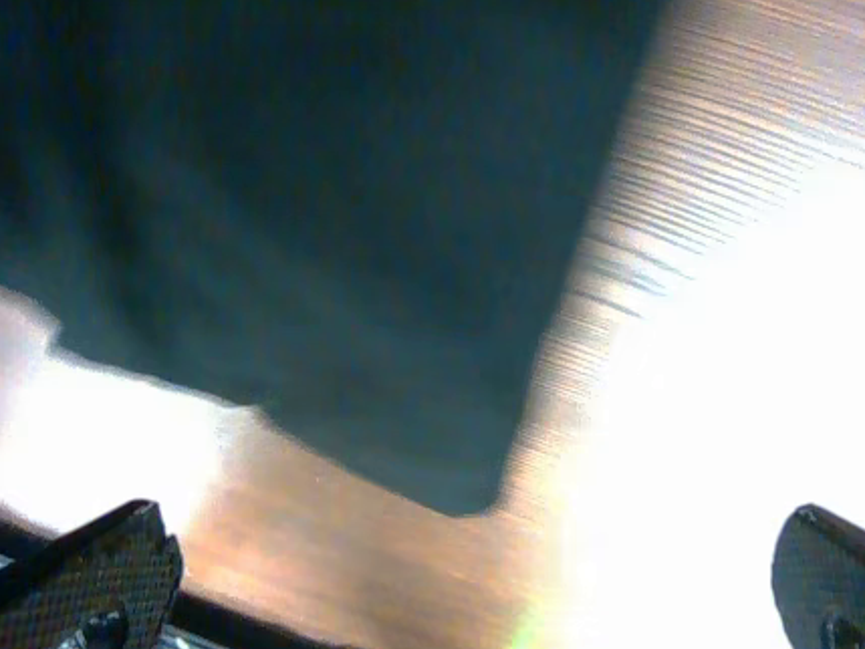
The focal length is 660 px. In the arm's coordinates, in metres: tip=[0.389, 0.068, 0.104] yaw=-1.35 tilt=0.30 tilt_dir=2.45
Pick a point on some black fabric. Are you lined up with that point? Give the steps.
Black fabric: at (249, 140)
Spot straight below the gripper: (571, 203)
Gap right in the image ≈ -0.091 m
Gap up in the image ≈ 0.013 m
Image right, in the arm's axes = (cos(yaw), sin(yaw)) = (cos(-1.35), sin(-1.35)) = (0.219, -0.976)
Image up, in the arm's axes = (-sin(yaw), cos(yaw)) = (0.976, 0.219)
Move = gap right * image right + gap up * image up = -0.091 * (0.219, -0.976) + 0.013 * (0.976, 0.219) = (-0.007, 0.092) m
Goal = tip + move = (0.389, 0.068) + (-0.007, 0.092) = (0.382, 0.160) m
Length of the move = sqrt((-0.007)^2 + 0.092^2) = 0.092 m
Lined up (within 0.02 m)? 0.092 >= 0.02, so no
